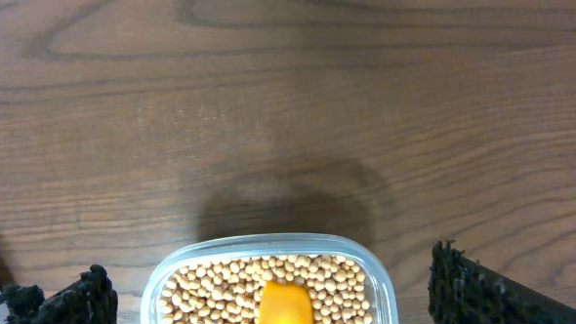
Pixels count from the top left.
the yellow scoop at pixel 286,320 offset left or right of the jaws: 0.015m to the right
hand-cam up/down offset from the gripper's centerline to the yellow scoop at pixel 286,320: 0.088m down
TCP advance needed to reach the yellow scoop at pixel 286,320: 0.065m
